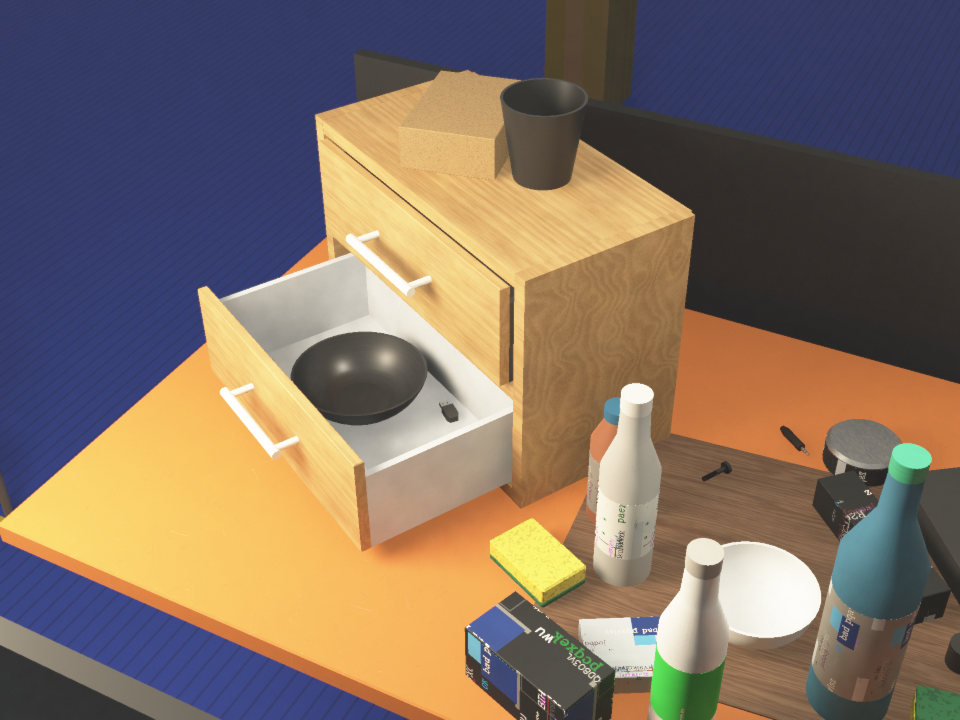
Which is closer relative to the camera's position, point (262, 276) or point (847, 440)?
point (847, 440)

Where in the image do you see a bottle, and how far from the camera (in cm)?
(691, 641), 104.6 cm

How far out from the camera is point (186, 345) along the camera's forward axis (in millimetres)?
3199

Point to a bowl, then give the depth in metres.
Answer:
(360, 376), 1.528 metres

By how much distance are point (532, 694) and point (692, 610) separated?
17.7cm

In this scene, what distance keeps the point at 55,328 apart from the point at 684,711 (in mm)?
2543

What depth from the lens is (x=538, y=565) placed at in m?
1.280

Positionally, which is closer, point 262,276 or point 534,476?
point 534,476

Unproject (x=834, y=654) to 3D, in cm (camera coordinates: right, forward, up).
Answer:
(31.3, 111.2, -26.0)

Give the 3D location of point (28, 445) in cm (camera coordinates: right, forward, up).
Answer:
(-103.9, 289.9, -19.7)

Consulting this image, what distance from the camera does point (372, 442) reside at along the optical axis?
1.440 m

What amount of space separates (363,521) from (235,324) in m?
0.292

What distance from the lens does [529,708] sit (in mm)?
1135

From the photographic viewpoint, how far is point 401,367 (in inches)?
59.73

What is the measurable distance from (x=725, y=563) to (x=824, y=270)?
0.509 metres

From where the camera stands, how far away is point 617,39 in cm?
403.4

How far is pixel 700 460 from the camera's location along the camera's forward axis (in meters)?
1.442

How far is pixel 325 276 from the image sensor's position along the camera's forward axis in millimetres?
1565

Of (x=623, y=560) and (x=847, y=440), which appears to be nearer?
(x=623, y=560)
